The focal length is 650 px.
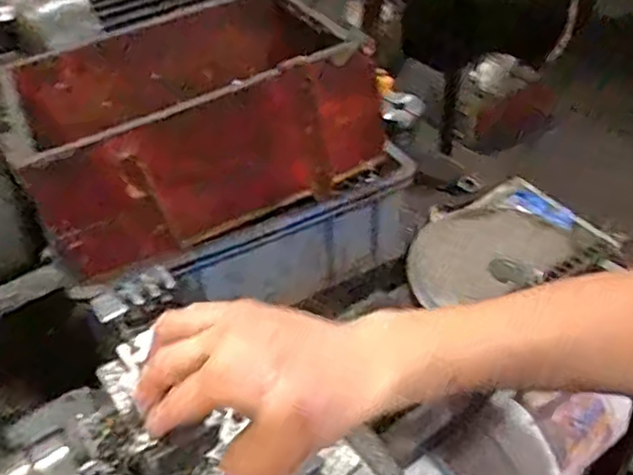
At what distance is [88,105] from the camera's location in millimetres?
799

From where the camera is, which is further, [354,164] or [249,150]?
[354,164]

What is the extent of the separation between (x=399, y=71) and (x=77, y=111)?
192.7 cm

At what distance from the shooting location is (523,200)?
86.0cm

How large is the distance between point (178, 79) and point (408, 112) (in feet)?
1.074

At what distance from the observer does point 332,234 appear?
792mm

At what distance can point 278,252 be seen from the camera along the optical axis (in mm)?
759

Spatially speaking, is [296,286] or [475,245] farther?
[296,286]

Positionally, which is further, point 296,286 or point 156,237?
point 296,286

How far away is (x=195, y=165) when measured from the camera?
2.129 feet

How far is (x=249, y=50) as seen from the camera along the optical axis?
32.50 inches

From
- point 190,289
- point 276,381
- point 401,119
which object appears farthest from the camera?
point 401,119

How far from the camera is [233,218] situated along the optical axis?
27.57 inches

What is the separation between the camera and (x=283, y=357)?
322 mm

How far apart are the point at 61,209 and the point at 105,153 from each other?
0.069 m

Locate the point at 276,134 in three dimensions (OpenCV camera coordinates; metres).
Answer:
(-0.039, -0.104, 0.661)

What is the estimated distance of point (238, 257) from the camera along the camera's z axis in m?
0.728

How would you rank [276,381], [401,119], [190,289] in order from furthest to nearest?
[401,119]
[190,289]
[276,381]

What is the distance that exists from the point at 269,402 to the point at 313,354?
32mm

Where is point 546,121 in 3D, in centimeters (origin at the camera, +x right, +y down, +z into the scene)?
(81.6, -41.0, 223.4)

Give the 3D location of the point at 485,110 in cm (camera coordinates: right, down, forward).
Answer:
(60.1, -45.1, 226.3)

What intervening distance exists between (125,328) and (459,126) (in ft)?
6.361

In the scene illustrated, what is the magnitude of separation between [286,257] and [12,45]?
70.4 centimetres
